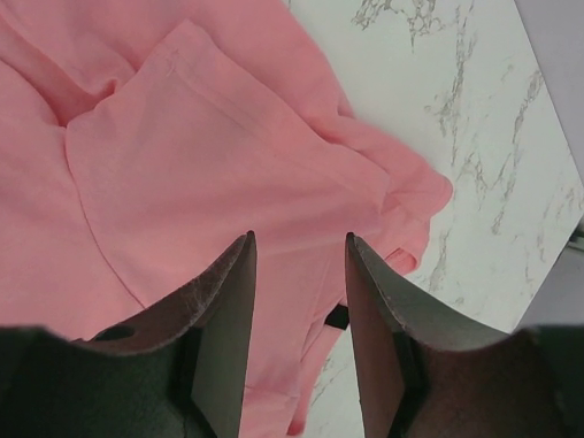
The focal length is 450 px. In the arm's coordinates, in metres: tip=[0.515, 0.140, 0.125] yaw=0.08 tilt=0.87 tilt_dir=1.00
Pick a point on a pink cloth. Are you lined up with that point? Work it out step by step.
Pink cloth: at (141, 112)
Where the gripper would land if lowered straight down: (182, 189)
Offset right in the picture: about -0.019 m
Offset up in the picture: about 0.041 m
Picture right, in the arm's axes = (cos(yaw), sin(yaw)) = (cos(0.08), sin(0.08)) = (0.997, 0.080)
Picture up, in the arm's axes = (-sin(yaw), cos(yaw)) = (-0.080, 0.997)
Move = offset right * picture right + offset up * picture up = -0.019 * (0.997, 0.080) + 0.041 * (-0.080, 0.997) = (-0.022, 0.039) m
New position = tip + move = (0.515, 0.140) + (-0.022, 0.039) = (0.493, 0.179) m
Distance to move = sqrt((-0.022)^2 + 0.039^2) = 0.045 m
Lined up (within 0.02 m)? 0.045 >= 0.02, so no
